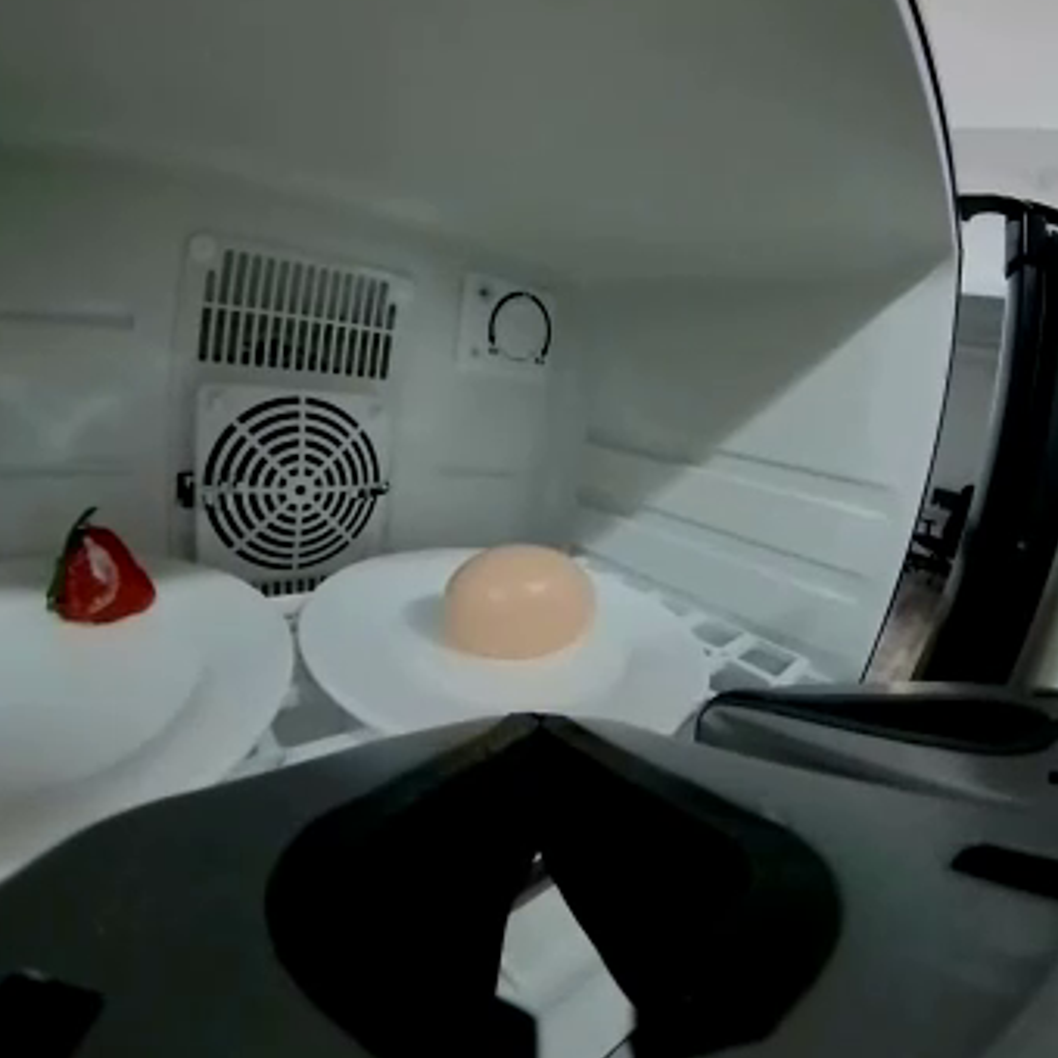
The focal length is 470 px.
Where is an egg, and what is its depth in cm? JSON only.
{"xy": [521, 602], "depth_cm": 14.9}
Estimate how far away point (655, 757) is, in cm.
8.2
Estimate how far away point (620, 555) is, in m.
0.279
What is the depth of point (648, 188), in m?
0.151
